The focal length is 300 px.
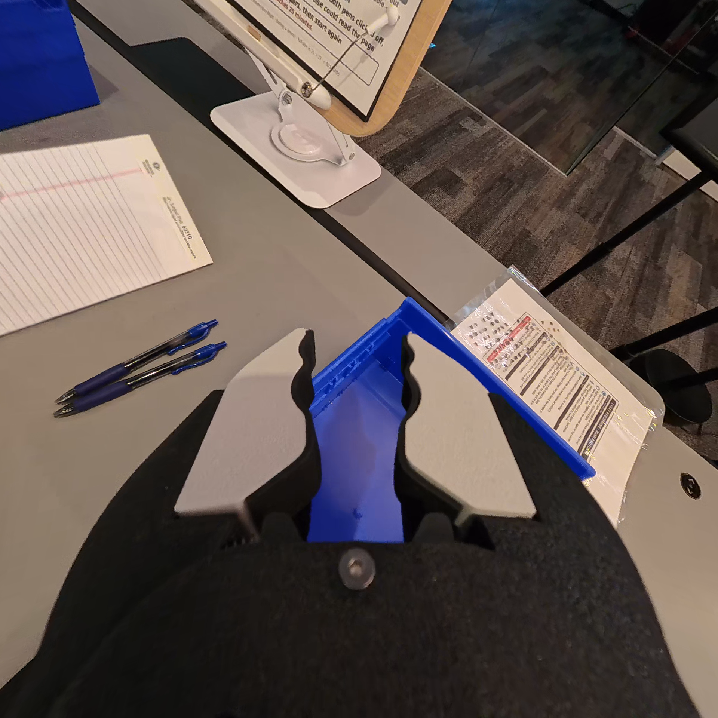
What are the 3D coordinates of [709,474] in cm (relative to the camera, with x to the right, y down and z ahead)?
(52.6, 17.4, 45.3)

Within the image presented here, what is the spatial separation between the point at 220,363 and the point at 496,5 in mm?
5020

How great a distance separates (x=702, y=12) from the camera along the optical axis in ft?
11.194

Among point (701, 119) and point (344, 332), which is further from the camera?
point (701, 119)

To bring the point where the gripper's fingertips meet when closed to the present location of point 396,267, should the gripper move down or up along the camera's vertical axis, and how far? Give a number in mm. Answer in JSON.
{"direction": "up", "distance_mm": 117}

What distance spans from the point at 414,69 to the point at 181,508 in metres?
0.349

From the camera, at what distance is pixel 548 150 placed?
2.232 meters

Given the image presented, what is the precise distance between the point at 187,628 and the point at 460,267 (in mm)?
475

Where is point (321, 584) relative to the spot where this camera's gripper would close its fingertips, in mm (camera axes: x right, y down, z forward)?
(-5, 45, -96)

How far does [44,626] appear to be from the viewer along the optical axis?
0.672 ft

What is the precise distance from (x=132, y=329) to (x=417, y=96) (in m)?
2.559

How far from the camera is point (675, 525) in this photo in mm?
392

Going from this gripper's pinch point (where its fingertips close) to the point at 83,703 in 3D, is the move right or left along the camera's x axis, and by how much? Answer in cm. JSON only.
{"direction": "left", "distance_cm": 3.3}

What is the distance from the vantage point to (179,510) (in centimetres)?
6.0

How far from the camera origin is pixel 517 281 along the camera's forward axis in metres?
0.470

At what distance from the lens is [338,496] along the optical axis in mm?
282

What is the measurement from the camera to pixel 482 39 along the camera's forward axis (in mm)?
2754

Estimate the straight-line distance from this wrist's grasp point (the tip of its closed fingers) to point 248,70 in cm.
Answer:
61.3

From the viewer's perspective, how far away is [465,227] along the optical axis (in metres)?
1.618

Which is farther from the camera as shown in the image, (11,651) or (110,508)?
(11,651)

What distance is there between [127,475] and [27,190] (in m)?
0.268

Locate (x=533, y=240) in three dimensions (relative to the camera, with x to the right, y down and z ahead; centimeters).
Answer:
(100.6, -68.1, 173.3)

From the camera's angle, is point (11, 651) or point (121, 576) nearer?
point (121, 576)

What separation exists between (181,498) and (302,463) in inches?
0.99

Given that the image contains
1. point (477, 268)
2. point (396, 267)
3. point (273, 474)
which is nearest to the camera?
point (273, 474)

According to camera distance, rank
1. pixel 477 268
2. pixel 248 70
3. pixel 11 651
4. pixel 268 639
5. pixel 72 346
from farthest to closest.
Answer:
pixel 248 70 → pixel 477 268 → pixel 72 346 → pixel 11 651 → pixel 268 639

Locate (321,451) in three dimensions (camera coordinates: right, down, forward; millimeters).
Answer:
(-36, 90, 295)
